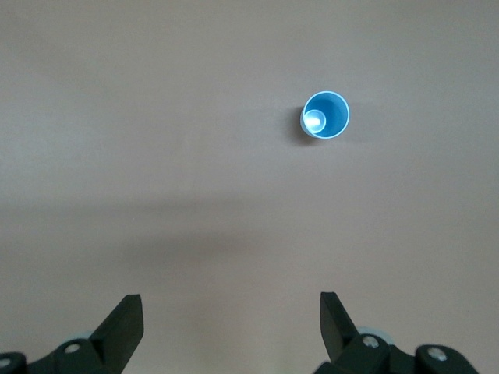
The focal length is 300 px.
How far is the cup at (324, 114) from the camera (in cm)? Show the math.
Real span ≈ 9.0 cm
Endpoints: (324, 91), (324, 138)
Span in the image = 138 − 91 = 47 px
Depth = focal length × real span ÷ span in the image = 300 × 9.0 ÷ 47 = 57.4 cm
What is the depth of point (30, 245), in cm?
65.5
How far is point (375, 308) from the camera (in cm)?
65.4
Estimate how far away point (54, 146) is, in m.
0.63
